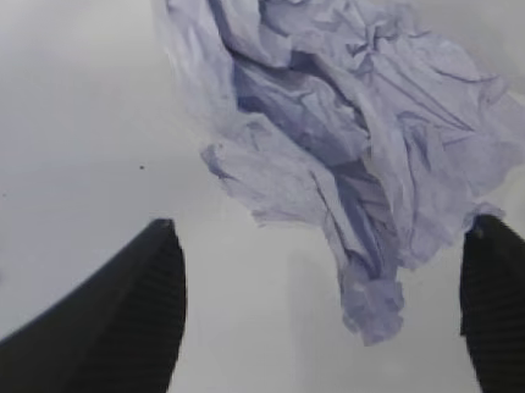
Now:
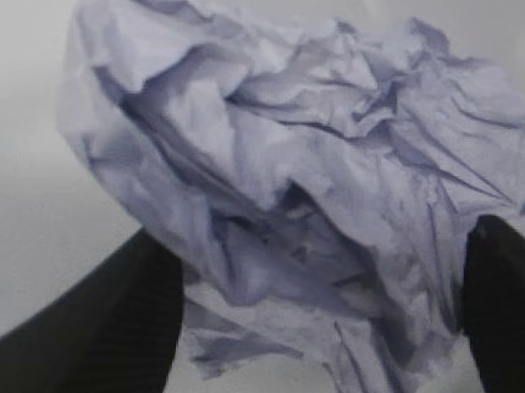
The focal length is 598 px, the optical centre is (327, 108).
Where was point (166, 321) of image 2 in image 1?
on the gripper
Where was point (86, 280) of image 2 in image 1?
on the gripper
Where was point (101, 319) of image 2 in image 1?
on the gripper
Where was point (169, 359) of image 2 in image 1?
on the gripper
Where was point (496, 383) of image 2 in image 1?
on the gripper
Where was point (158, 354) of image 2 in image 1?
on the gripper
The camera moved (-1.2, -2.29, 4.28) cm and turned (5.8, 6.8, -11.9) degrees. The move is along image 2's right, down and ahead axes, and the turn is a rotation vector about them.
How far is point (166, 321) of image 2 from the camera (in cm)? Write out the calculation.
Match in image 1: it moves with the camera, so can't triangulate
Estimated depth: about 10.5 cm
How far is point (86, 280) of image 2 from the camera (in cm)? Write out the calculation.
Match in image 1: it moves with the camera, so can't triangulate
Estimated depth: about 9.1 cm
